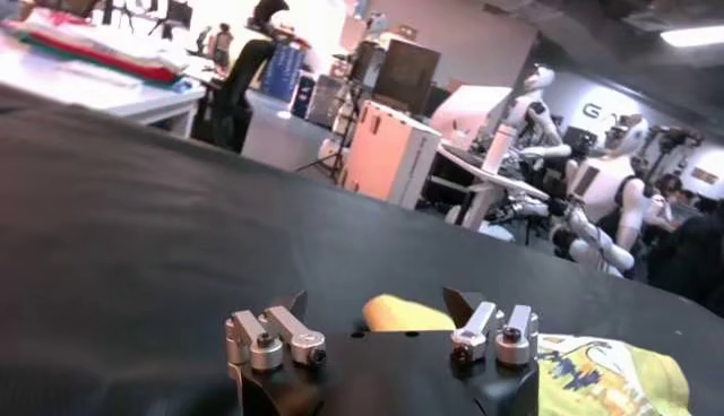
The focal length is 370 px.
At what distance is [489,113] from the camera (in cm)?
235.3

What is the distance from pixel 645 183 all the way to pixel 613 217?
22.7cm

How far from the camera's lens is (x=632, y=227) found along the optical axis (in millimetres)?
1747

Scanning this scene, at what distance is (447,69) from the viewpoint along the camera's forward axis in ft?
24.565

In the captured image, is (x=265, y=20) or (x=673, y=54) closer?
(x=265, y=20)

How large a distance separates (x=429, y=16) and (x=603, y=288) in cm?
770.2

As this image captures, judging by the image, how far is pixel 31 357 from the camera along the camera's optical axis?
0.178 metres

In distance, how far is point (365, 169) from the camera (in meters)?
1.551

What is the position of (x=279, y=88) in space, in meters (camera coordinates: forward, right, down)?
(7.267, -1.618, -2.362)

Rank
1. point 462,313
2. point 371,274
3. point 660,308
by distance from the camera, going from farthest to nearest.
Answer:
point 660,308
point 371,274
point 462,313

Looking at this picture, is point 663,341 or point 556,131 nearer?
point 663,341

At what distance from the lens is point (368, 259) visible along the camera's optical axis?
0.404 m

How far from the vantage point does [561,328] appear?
41.9cm

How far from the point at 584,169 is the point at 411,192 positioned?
126.7 cm

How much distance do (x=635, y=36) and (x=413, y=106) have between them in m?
6.489

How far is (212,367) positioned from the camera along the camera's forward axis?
0.211 m

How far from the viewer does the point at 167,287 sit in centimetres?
25.6

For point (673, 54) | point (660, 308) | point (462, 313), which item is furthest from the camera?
point (673, 54)

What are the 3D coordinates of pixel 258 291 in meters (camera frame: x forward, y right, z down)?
(0.289, -0.081, 0.063)

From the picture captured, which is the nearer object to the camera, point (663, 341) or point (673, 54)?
point (663, 341)

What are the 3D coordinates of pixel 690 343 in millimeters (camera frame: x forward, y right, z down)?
(526, 467, 190)

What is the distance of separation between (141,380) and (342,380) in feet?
0.382

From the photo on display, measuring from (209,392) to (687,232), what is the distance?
11.646 feet
